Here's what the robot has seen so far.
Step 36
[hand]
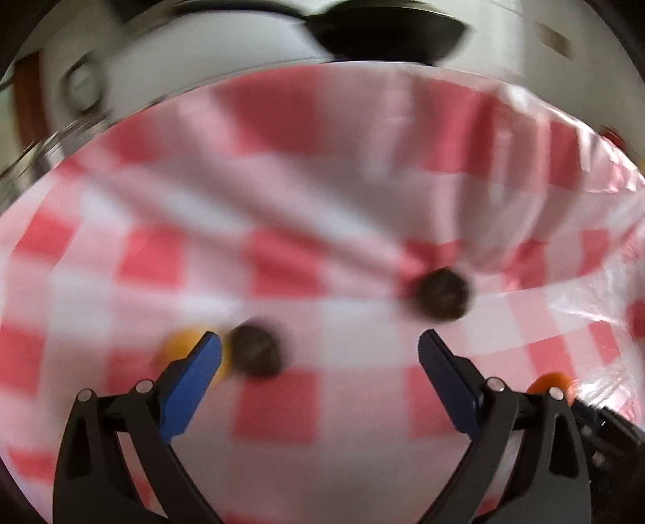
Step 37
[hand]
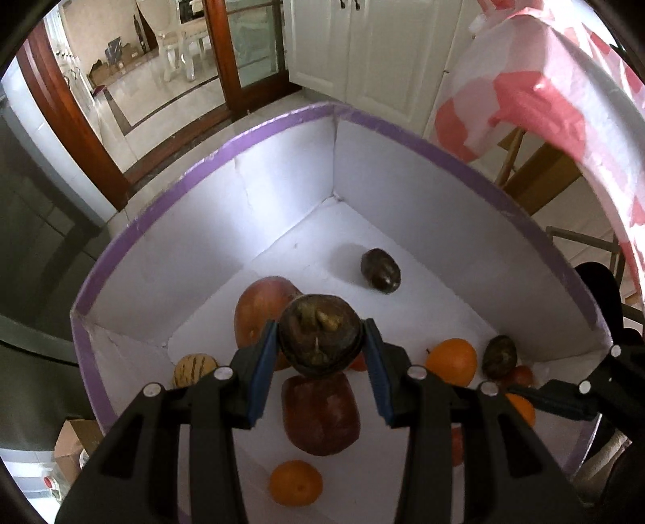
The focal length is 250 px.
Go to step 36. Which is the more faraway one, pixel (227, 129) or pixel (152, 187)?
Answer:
pixel (152, 187)
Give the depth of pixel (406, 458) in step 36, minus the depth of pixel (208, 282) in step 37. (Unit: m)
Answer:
-0.093 m
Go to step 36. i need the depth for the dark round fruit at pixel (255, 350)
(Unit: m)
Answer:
0.148 m
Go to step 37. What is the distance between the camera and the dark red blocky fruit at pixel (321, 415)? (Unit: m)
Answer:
0.135 m
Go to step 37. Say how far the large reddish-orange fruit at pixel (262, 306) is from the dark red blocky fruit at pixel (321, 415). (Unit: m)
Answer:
0.078 m
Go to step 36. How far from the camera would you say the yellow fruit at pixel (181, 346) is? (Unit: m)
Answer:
0.134 m
